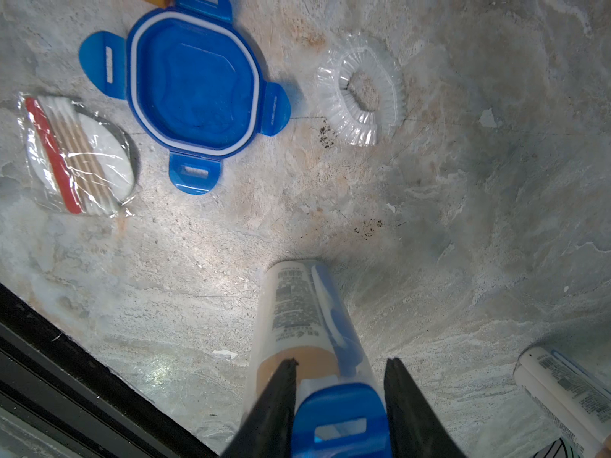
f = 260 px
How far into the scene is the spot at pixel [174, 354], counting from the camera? The depth is 26 cm.
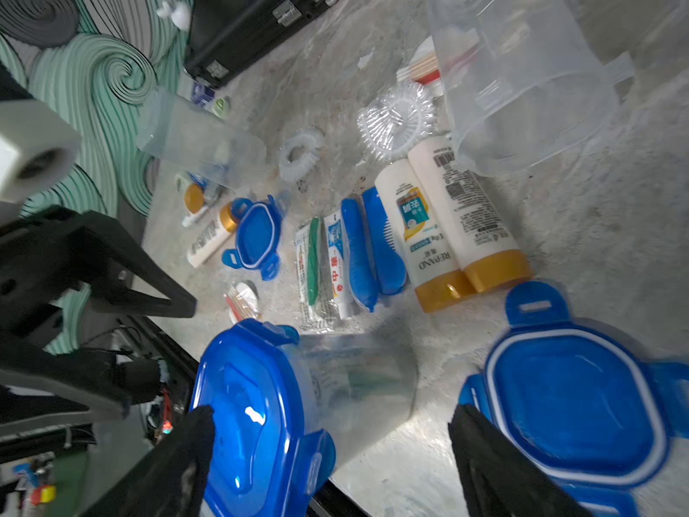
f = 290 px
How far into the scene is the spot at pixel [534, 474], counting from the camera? The depth is 7 cm.
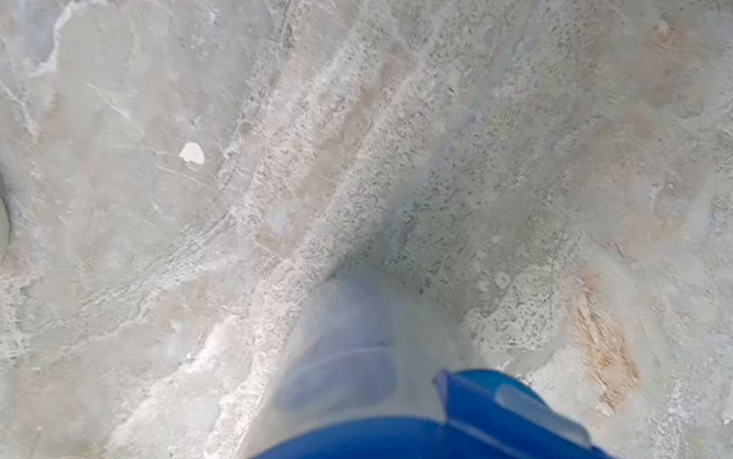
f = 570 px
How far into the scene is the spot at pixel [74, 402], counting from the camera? The depth is 22 cm.
